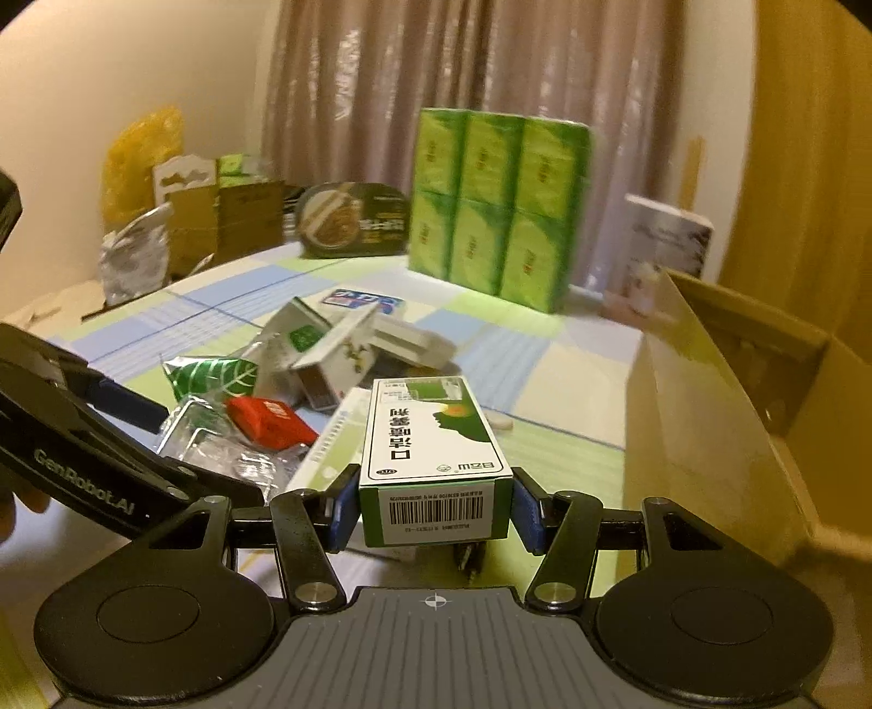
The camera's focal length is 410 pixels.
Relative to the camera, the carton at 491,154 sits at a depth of 48 centimeters.
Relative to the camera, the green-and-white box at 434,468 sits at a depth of 13 centimeters.
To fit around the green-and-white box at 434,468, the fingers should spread 5 centimeters.
